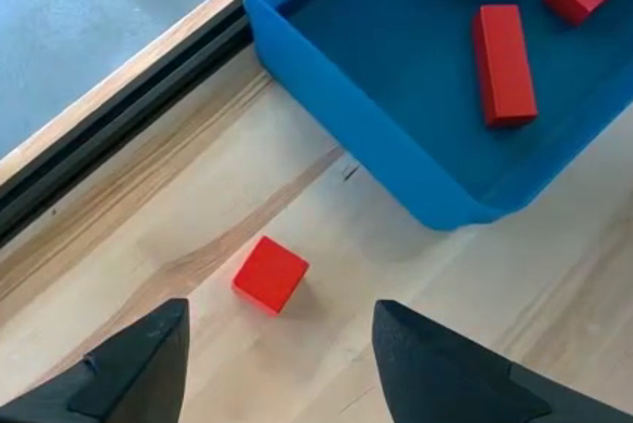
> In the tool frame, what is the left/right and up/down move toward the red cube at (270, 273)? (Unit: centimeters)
You'd move 0.2 cm right and 4.4 cm down.
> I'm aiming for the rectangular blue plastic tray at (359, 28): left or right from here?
My answer: right.
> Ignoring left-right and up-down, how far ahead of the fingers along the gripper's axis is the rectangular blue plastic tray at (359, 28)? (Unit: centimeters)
24.1 cm ahead.
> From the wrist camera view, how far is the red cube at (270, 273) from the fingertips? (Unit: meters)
Looks like 0.134 m.
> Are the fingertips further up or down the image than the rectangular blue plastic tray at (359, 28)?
In the image, the fingertips appear further down.
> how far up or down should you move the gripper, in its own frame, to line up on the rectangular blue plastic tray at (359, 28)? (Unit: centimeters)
Move the gripper 7.8 cm up.
